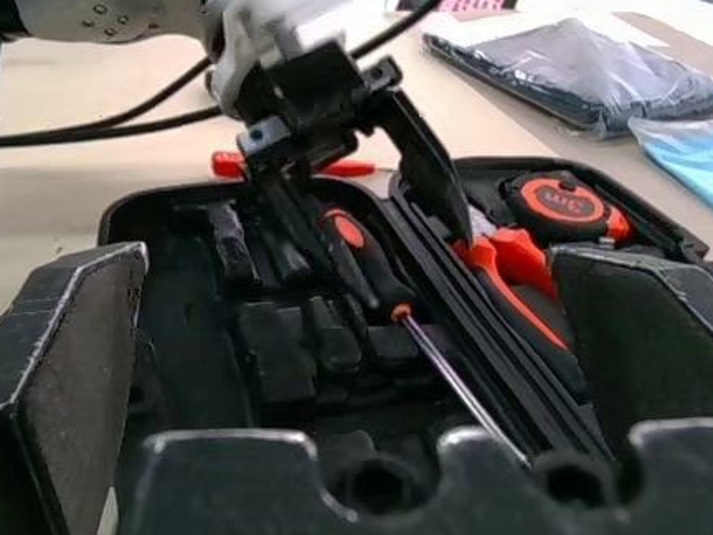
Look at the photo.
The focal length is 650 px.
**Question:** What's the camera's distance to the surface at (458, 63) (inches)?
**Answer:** Roughly 24.4in.

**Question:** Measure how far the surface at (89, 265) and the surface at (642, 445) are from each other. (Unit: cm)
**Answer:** That's roughly 6.4cm.

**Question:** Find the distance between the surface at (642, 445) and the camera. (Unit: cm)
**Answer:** About 5.2cm from the camera.

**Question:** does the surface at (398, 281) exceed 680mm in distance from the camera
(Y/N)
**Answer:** N.

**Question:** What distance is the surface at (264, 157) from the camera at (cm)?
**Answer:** Close to 28.6cm.

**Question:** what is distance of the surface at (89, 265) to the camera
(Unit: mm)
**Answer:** 80mm from the camera.

